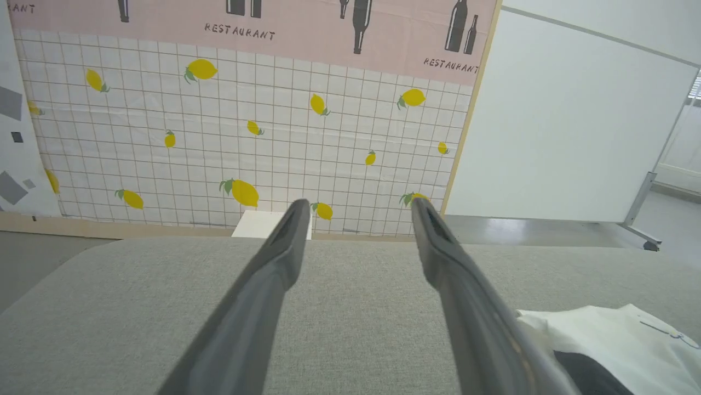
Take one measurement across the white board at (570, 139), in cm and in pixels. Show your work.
True span ≈ 78.2 cm
Opposite edges: (549, 218), (599, 37)
Span in the image = √((599 − 549)² + (218 − 37)²) = 188 px
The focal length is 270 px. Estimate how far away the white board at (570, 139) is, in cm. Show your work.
Depth = focal length × true span / span in the image = 270 × 78.2 / 188 = 112.3 cm
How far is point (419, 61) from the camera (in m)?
0.77
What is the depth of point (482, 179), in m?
1.15
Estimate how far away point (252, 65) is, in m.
0.72
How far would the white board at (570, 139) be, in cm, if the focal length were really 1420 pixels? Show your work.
Depth = focal length × true span / span in the image = 1420 × 78.2 / 188 = 590.7 cm
